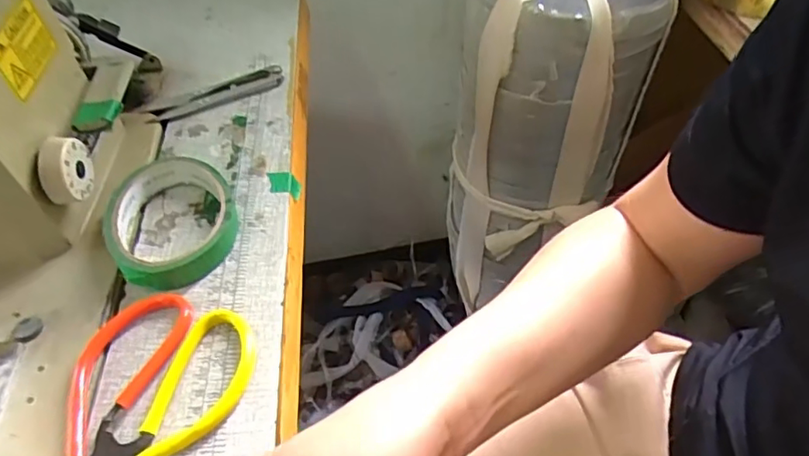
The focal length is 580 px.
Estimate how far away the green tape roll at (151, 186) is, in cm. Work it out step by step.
Edge pixels: (101, 225), (238, 225)
True size ≈ 9.2 cm
Apparent size = 238 - 101 = 137 px
Distance from the camera = focal length · true size / apparent size = 580 · 9.2 / 137 = 38.9 cm
